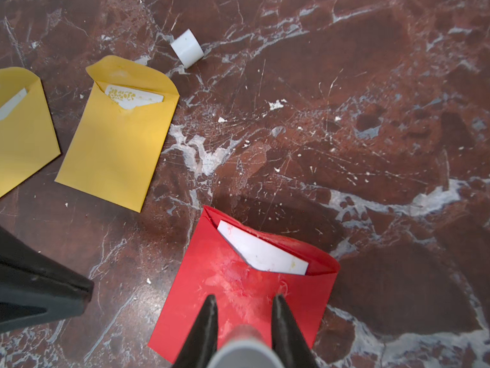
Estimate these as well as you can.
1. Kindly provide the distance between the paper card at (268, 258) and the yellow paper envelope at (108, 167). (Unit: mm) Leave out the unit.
174
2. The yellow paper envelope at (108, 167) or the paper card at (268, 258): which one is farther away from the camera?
yellow paper envelope
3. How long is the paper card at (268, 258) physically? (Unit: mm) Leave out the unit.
63
